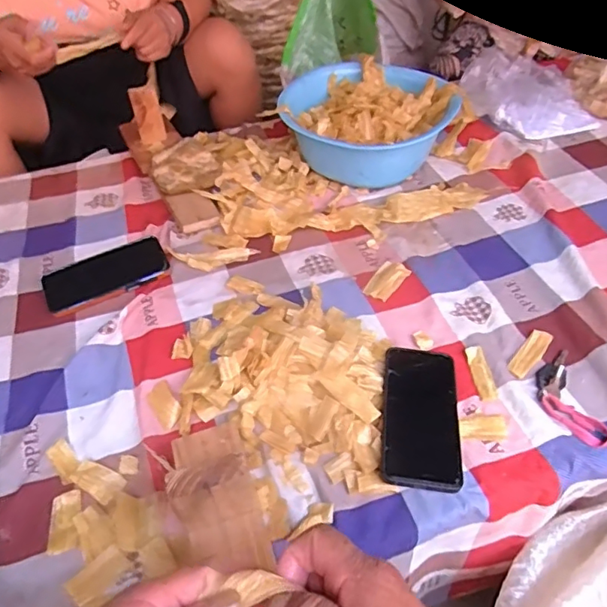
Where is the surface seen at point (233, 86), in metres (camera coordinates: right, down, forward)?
(-0.146, -0.452, 1.105)

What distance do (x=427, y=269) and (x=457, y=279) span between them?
0.129ft

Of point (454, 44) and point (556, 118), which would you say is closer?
point (556, 118)

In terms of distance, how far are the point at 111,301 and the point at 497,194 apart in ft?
1.882

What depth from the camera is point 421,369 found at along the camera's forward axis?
574 mm

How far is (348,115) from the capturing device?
2.638ft

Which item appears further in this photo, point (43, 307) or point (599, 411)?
point (43, 307)

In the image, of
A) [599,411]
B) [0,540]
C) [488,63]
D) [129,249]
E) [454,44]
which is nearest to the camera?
[0,540]

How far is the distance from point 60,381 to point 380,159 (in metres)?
0.506

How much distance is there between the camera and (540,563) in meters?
0.570

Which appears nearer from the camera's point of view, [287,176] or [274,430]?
[274,430]

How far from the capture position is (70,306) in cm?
68.1

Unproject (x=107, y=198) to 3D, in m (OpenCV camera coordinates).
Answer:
(-0.316, -0.168, 0.852)

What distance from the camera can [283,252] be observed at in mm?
743

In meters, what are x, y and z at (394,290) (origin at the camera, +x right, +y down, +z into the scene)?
(0.116, -0.017, 0.673)

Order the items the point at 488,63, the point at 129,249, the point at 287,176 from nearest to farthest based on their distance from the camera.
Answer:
1. the point at 129,249
2. the point at 287,176
3. the point at 488,63

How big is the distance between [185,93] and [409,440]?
2.951ft

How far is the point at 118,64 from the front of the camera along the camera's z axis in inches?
43.30

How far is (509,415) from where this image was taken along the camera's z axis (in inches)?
21.67

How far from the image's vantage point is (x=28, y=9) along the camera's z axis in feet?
3.123

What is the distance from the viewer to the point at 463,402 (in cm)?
56.7

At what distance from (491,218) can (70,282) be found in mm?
592

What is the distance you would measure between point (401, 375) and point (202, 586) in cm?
31.8
